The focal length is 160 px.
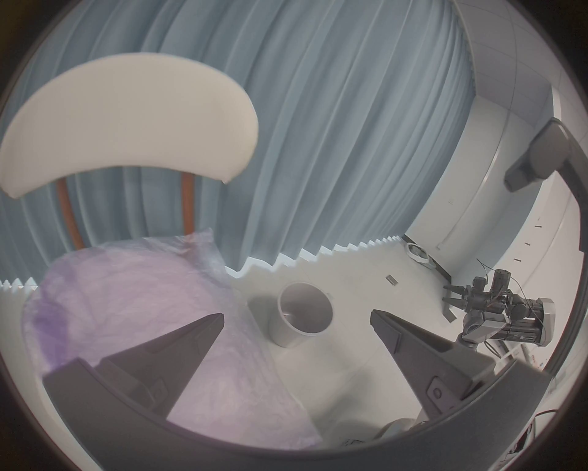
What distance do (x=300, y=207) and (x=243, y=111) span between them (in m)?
0.680

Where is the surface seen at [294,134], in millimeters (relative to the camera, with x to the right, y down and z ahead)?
(4, -386, 541)

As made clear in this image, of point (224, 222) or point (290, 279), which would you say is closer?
point (224, 222)

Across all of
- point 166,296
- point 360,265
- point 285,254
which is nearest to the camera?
point 166,296

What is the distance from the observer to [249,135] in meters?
0.180

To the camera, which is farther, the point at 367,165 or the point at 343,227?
the point at 343,227

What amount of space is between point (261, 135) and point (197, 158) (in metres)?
0.329

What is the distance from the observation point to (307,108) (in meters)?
0.484

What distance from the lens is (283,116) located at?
44.0cm

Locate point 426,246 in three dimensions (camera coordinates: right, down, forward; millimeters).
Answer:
(2015, 152, 1981)

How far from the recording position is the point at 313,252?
1.133m

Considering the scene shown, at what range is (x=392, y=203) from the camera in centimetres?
128.6

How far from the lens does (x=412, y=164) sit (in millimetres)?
1055

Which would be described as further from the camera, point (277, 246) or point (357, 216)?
point (357, 216)

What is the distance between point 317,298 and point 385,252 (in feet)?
4.574

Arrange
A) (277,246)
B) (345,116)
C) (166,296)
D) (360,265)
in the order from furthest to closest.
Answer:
1. (360,265)
2. (277,246)
3. (345,116)
4. (166,296)

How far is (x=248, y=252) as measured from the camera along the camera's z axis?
2.774 feet

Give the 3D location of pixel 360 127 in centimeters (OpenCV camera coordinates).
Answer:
(29.6, -48.0, 58.3)

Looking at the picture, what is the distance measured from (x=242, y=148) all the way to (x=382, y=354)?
1.048 m

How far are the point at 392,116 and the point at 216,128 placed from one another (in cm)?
98.0

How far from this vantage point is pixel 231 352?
7.31 inches

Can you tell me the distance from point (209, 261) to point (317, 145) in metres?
0.540

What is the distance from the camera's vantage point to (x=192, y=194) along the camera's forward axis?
0.952 ft
